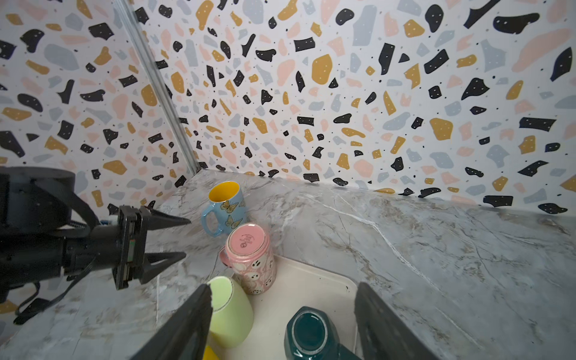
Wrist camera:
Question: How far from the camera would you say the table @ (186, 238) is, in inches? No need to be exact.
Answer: ~23 in

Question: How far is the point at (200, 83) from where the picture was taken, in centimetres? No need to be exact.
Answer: ~68 cm

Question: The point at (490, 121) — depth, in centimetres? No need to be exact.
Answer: ~45 cm

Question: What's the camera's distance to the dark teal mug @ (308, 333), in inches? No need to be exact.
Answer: ~10 in

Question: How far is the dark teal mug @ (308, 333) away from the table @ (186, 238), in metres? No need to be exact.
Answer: ~0.45 m

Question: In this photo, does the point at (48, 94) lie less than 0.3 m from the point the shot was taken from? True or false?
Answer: false

